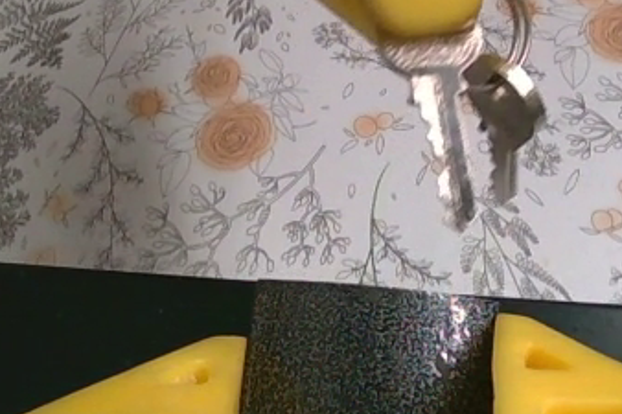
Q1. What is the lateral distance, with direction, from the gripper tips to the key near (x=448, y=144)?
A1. 1.2 centimetres right, more or less.

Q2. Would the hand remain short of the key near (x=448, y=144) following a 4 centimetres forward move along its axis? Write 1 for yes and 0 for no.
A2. 0

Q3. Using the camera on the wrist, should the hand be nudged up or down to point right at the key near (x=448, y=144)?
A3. Go up.

